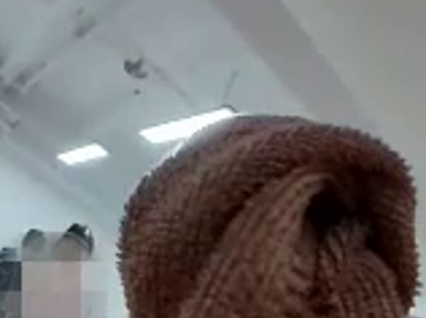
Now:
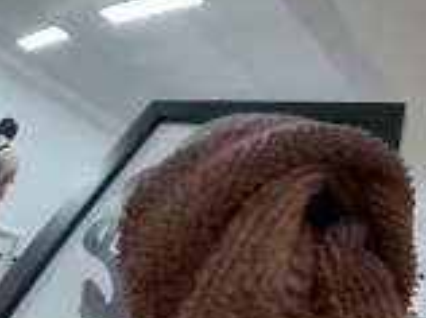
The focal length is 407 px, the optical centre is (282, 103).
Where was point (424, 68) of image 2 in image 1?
out of view
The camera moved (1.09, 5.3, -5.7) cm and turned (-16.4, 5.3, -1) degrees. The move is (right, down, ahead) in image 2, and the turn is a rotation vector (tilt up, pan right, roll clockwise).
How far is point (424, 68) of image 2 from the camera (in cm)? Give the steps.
In image 1: out of view, so can't triangulate
Estimated depth ≈ 276.2 cm
